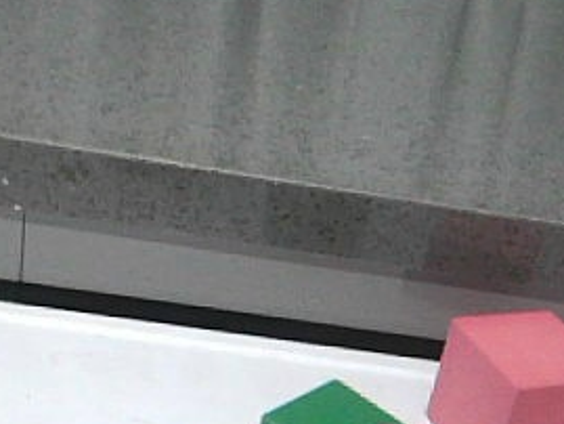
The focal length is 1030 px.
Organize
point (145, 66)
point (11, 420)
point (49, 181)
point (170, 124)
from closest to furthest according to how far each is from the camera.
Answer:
point (11, 420) → point (49, 181) → point (170, 124) → point (145, 66)

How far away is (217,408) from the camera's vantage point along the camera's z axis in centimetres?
50.7

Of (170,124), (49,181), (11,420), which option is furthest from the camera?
(170,124)

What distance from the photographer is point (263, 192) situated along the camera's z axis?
53.4cm

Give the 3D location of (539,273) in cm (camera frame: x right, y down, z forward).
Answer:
(14.0, 3.4, 55.4)

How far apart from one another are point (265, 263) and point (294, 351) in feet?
0.17

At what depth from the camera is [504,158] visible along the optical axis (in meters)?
0.62

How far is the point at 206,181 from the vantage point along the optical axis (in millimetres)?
531

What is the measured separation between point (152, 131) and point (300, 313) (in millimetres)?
130

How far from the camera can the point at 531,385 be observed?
0.46m

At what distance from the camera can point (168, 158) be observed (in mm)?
529

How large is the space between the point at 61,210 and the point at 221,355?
113 millimetres

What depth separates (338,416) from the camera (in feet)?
1.43

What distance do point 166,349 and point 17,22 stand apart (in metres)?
0.28

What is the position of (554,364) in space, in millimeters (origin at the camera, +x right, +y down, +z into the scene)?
(129, 72, 482)

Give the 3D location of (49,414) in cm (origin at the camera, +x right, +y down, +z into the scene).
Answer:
(-10.9, 9.5, 48.2)

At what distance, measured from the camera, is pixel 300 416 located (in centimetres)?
43.1

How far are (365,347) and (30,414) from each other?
0.643 ft

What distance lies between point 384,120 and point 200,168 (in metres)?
0.17

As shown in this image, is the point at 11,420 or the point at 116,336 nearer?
the point at 11,420

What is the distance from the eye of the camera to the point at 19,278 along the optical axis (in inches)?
22.35

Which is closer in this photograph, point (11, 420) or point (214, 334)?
point (11, 420)
